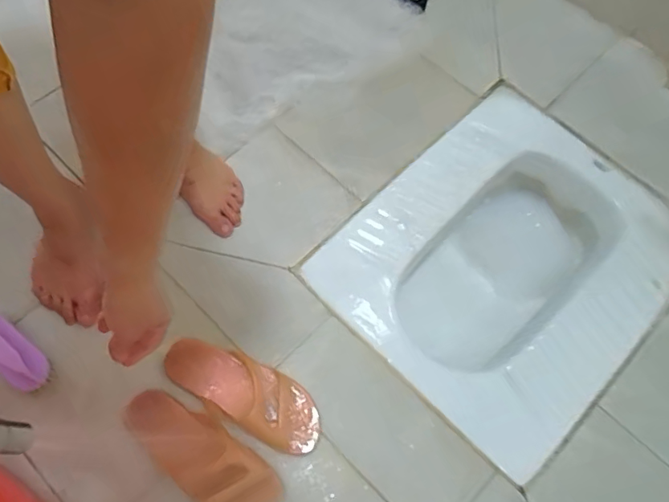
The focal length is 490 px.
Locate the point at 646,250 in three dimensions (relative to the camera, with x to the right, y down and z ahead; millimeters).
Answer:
(474, 4, 831)

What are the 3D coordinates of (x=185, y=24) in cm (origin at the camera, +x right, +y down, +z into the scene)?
(-7.2, -10.7, 23.6)

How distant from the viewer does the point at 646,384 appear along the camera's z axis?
0.739 m

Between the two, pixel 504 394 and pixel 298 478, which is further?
pixel 504 394

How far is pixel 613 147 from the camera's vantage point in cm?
90.8

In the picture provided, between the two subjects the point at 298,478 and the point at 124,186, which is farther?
the point at 298,478

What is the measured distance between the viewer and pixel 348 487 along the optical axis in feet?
2.048

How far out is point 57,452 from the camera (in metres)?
0.565

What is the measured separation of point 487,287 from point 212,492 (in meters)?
0.587

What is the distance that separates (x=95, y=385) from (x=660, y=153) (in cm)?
105.5

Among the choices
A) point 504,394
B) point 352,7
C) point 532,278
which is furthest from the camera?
point 352,7

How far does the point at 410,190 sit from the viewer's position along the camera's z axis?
0.825 metres

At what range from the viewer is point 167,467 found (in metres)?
0.575

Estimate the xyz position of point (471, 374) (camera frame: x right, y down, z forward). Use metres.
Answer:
(0.191, 0.179, 0.720)

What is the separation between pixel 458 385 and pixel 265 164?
44.7cm

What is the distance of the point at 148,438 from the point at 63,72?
48.0 centimetres

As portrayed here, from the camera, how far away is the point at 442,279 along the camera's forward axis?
950 mm

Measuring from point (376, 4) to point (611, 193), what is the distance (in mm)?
541

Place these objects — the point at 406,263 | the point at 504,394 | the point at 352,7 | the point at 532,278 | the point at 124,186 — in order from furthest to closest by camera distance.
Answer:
the point at 352,7
the point at 532,278
the point at 406,263
the point at 504,394
the point at 124,186

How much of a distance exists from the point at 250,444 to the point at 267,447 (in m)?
0.022

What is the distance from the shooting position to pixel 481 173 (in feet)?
2.826

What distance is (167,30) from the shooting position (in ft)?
0.767
